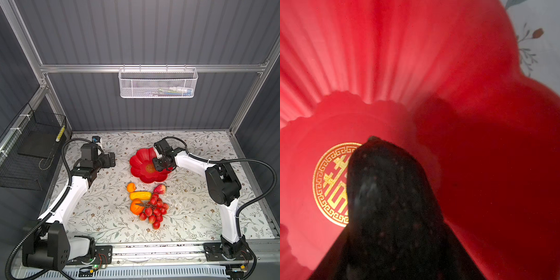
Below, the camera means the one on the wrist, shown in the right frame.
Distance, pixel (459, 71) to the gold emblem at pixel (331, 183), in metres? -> 0.115
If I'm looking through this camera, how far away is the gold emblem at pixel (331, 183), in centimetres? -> 12.8
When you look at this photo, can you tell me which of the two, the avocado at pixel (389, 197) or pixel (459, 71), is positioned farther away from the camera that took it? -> pixel (459, 71)
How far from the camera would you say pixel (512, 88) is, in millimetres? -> 89
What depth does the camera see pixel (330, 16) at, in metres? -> 0.094
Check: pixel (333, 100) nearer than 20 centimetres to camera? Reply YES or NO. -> YES.
